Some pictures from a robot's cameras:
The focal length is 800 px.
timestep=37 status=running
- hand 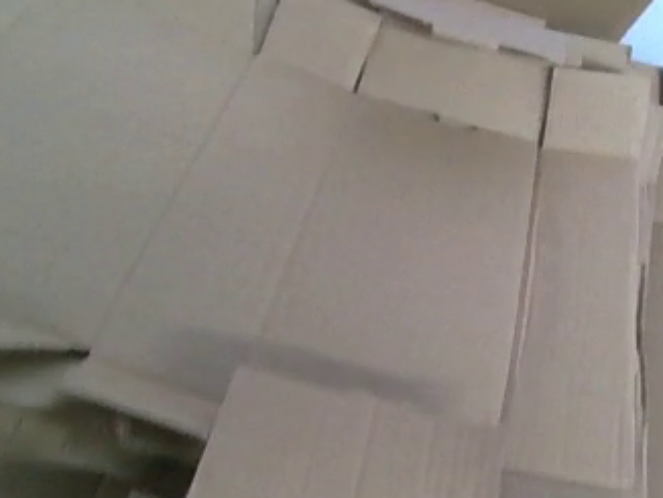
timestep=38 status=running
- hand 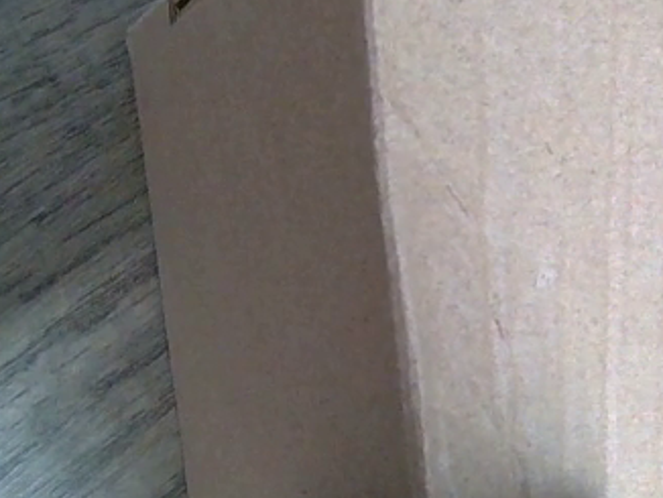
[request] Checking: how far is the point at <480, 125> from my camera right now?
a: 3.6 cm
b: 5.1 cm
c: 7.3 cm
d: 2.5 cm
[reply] c
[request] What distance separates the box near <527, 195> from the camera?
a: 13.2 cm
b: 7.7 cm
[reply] b
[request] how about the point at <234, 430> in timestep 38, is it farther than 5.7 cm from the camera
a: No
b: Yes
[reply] b
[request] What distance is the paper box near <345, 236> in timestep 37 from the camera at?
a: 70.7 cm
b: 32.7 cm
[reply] b
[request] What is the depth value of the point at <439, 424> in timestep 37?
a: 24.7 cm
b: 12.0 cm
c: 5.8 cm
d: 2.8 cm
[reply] a
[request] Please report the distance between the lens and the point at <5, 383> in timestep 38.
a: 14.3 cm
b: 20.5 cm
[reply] a
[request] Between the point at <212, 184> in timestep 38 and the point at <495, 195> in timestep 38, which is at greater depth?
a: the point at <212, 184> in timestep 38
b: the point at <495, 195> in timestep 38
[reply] a
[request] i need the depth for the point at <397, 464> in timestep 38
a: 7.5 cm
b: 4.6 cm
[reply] a
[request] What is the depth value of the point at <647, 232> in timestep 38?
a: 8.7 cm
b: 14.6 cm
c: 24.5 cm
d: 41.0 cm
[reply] a
